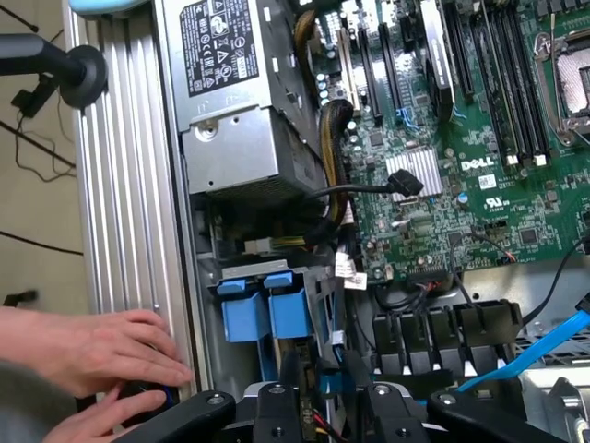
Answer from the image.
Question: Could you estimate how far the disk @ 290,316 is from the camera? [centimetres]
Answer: 22.5 centimetres.

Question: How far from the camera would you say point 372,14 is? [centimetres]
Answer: 36.3 centimetres.

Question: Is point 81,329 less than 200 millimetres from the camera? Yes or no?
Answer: No.

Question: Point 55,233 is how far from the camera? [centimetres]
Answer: 158.8 centimetres.

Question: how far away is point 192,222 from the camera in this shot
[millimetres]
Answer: 242 millimetres.

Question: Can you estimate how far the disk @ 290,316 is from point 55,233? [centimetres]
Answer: 172.2 centimetres.

